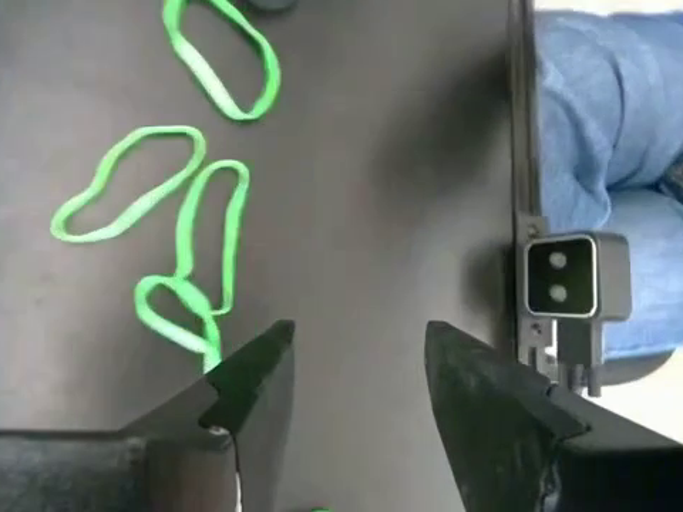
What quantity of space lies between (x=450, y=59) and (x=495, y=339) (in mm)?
173

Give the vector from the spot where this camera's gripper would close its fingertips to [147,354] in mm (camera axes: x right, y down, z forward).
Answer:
(-91, 25, 95)

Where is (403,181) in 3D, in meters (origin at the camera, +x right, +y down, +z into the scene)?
(0.035, -0.043, 0.268)

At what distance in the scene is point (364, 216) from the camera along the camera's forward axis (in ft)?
0.840

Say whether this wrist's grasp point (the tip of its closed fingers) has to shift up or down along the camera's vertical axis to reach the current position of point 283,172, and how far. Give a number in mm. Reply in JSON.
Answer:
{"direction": "up", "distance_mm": 64}

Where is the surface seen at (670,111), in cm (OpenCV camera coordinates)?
(31.2, -13.8, 46.3)

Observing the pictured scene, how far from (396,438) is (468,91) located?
21.1cm

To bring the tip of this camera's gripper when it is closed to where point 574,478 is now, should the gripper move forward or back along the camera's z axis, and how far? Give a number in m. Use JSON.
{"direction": "back", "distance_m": 0.052}

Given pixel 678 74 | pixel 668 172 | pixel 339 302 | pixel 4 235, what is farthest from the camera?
pixel 668 172

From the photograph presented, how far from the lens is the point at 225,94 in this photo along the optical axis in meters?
0.228

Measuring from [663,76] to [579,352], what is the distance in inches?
13.14

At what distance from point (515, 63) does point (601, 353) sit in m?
0.188

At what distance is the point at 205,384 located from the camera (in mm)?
70

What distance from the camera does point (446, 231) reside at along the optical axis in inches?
10.89

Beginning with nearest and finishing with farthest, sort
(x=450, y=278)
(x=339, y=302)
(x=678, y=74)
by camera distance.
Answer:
1. (x=339, y=302)
2. (x=450, y=278)
3. (x=678, y=74)

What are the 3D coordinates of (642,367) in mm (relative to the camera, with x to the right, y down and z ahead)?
(319, 119, 512)

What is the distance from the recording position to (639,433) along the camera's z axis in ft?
0.205

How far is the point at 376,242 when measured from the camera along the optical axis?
0.257 metres

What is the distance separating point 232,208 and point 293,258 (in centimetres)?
4.0

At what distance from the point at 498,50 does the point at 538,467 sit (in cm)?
30.0

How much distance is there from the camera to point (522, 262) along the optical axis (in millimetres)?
281

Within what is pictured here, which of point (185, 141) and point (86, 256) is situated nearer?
point (86, 256)

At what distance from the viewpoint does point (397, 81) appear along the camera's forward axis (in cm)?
27.3

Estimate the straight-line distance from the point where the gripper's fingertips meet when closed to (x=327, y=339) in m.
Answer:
0.134

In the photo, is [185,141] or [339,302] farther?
[339,302]

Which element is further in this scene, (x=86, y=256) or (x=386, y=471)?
(x=386, y=471)

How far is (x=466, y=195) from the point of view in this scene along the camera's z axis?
0.934ft
